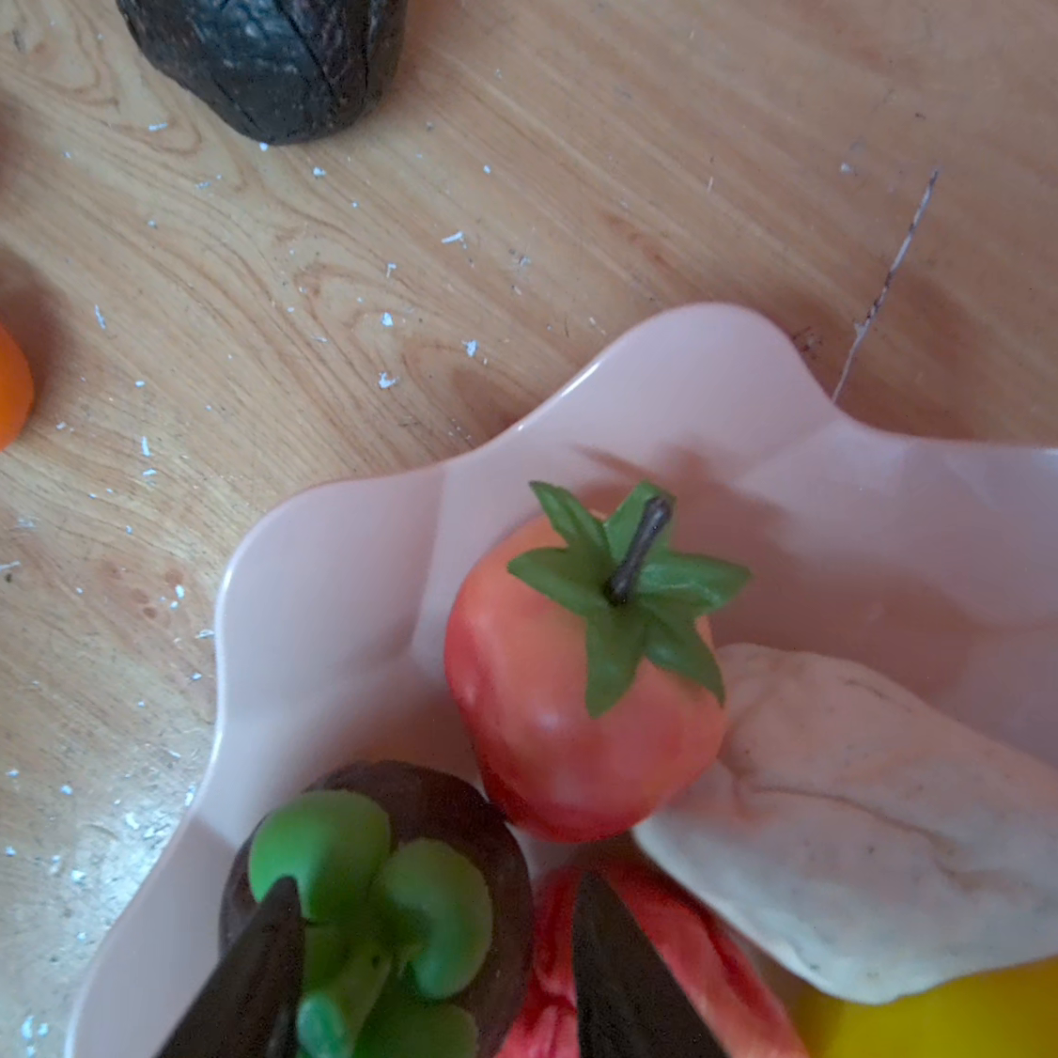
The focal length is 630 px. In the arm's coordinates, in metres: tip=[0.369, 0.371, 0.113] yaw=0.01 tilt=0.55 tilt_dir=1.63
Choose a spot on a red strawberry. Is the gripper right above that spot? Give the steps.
Red strawberry: at (543, 722)
Where the gripper would land: (432, 888)
Error right in the picture ≈ 0.019 m
Error up in the picture ≈ 0.022 m
Picture right, in the arm's axes = (cos(yaw), sin(yaw)) = (cos(0.01), sin(0.01)) = (1.000, 0.010)
Picture up, in the arm's axes = (-sin(yaw), cos(yaw)) = (-0.010, 1.000)
Move = error right × picture right + error up × picture up = 0.019 × (1.000, 0.010) + 0.022 × (-0.010, 1.000) = (0.019, 0.022) m
Target = tip + move = (0.369, 0.371) + (0.019, 0.022) = (0.388, 0.393) m
Length of the move = √(0.019² + 0.022²) = 0.029 m
Lined up (within 0.02 m)? 0.029 ≥ 0.02, so no
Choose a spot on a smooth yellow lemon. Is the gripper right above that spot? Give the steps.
Smooth yellow lemon: at (1003, 1044)
Where the gripper would land: (432, 888)
Error right in the picture ≈ 0.110 m
Error up in the picture ≈ -0.038 m
Picture right, in the arm's axes = (cos(yaw), sin(yaw)) = (cos(0.01), sin(0.01)) = (1.000, 0.010)
Picture up, in the arm's axes = (-sin(yaw), cos(yaw)) = (-0.010, 1.000)
Move = error right × picture right + error up × picture up = 0.110 × (1.000, 0.010) + (-0.038) × (-0.010, 1.000) = (0.110, -0.037) m
Target = tip + move = (0.369, 0.371) + (0.110, -0.037) = (0.479, 0.334) m
Length of the move = √(0.110² + (-0.037)²) = 0.116 m
Lined up (within 0.02 m)? 0.116 ≥ 0.02, so no
